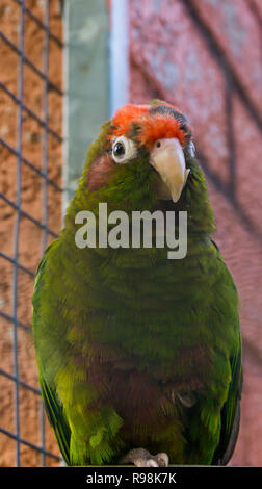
**Question:** how far away is the green parrot from the camera in this shot
(a) 36.8 centimeters
(b) 18.0 centimeters
(c) 8.9 centimeters
(d) 74.9 centimeters
**Answer:** a

**Question:** Tell me the distance between the camera and point (120,31).
(a) 94.5 centimeters
(b) 48.1 centimeters
(c) 24.5 centimeters
(d) 185.8 centimeters
**Answer:** b

**Question:** How far is point (154,189) from me, looking through this camera?
(a) 89.6 centimeters
(b) 57.4 centimeters
(c) 23.6 centimeters
(d) 36.8 centimeters
**Answer:** d

